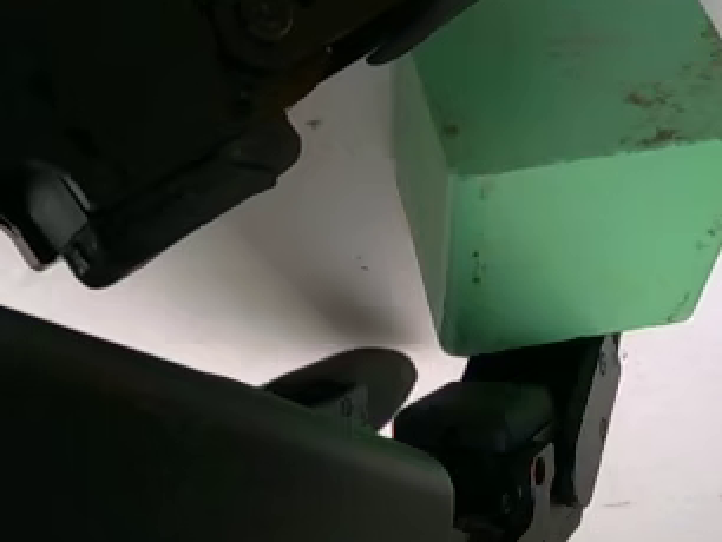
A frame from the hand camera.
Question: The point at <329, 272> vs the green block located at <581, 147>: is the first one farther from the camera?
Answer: Yes

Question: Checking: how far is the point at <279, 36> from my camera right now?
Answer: I'd estimate 8.8 centimeters.

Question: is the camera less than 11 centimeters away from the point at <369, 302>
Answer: No

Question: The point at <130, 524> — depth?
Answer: The depth is 6.7 centimeters.

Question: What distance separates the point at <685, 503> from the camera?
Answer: The point at <685, 503> sits about 39.3 centimeters away.

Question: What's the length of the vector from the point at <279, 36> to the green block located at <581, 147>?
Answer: It comes to 5.9 centimeters.

